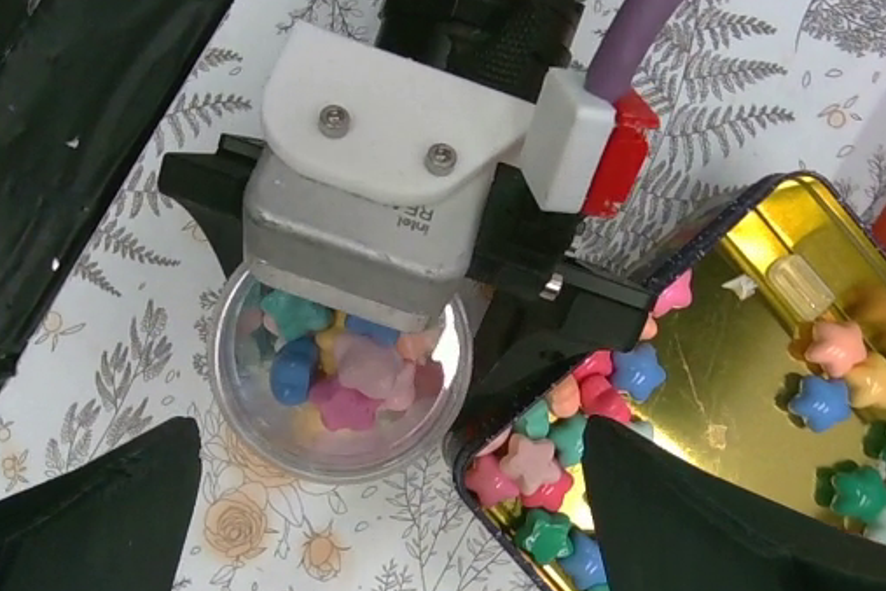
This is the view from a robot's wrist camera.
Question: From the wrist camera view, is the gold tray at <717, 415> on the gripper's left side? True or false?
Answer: False

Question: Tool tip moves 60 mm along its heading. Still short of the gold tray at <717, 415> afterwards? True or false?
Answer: True

